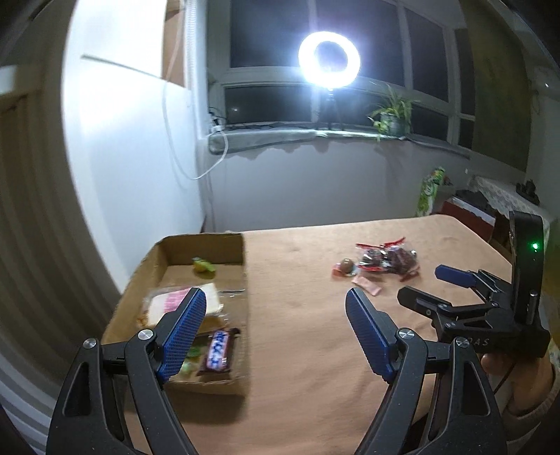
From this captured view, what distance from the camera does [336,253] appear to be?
0.410 metres

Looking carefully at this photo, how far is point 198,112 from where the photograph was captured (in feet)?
2.391

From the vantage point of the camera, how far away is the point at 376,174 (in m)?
0.890

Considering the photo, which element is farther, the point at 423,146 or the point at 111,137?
the point at 423,146

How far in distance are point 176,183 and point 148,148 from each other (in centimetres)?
18.4

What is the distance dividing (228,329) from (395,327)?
8.31 inches

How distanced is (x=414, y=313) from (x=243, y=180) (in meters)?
0.743

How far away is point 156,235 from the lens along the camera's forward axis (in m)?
0.396

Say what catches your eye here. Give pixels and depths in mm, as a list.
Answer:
- dark chocolate bar (219,352): 210 mm
- small green-yellow sweet (205,266): 352 mm
- wrapped sandwich (168,301): 245 mm

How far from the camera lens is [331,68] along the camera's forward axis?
699 millimetres

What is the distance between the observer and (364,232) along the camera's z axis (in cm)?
47.5

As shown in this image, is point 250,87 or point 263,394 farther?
point 250,87

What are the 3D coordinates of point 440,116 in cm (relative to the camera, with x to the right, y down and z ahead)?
(163.4, -116.6, 142.3)

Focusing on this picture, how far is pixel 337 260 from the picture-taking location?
1.292 ft

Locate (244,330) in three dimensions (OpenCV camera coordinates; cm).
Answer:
(-4.1, 12.8, 26.5)

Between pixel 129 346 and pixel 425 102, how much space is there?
2.322 meters

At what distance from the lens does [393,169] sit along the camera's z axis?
889 mm

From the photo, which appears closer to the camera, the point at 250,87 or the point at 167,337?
the point at 167,337
